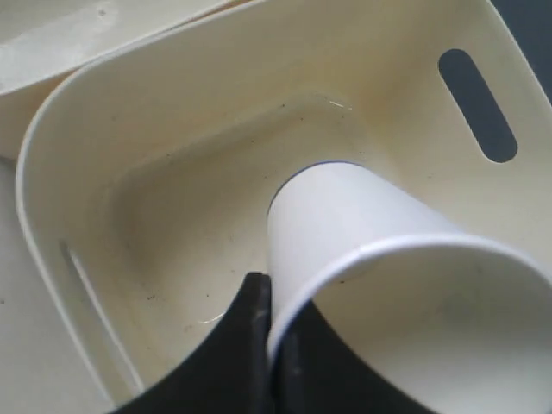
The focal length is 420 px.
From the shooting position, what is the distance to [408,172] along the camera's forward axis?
0.323 meters

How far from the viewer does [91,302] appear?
7.38 inches

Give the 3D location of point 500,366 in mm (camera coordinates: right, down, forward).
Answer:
(66, 52, 126)

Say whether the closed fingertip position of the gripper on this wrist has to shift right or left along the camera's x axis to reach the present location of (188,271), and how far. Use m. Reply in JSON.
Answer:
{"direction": "left", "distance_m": 0.058}

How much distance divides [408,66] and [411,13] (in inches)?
1.73

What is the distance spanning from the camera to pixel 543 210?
23.6 centimetres

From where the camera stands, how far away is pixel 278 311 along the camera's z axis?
0.094 meters

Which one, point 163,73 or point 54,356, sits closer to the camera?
point 163,73

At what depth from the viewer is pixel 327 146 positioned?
1.095ft

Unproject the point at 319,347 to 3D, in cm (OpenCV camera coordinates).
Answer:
(0.8, 2.9, 7.9)

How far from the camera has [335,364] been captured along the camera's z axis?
7.4cm

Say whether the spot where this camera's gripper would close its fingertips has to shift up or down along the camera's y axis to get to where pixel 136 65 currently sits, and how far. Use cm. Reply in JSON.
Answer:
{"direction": "up", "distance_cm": 8.4}

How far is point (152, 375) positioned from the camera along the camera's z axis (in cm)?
27.5

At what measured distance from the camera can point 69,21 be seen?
0.294 metres

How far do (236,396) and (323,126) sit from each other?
288 millimetres

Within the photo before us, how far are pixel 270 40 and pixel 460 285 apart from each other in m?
0.151

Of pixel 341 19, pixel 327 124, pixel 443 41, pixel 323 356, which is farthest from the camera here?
pixel 327 124

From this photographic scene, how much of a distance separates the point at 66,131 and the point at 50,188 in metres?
0.024

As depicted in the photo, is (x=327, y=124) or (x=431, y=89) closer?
(x=431, y=89)

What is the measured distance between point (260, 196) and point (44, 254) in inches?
6.88

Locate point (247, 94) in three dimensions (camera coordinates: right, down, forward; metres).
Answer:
(-0.019, -0.064, 0.288)

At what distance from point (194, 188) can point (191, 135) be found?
0.122ft

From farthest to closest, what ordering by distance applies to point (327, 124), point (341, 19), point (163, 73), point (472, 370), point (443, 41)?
point (327, 124) > point (443, 41) > point (341, 19) > point (163, 73) > point (472, 370)

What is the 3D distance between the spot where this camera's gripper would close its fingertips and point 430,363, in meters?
0.060

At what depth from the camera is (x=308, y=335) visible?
0.083 metres

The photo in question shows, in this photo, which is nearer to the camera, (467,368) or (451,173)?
(467,368)

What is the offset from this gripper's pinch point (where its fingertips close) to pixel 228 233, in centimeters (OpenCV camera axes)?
(-3.2, 0.0, 18.2)
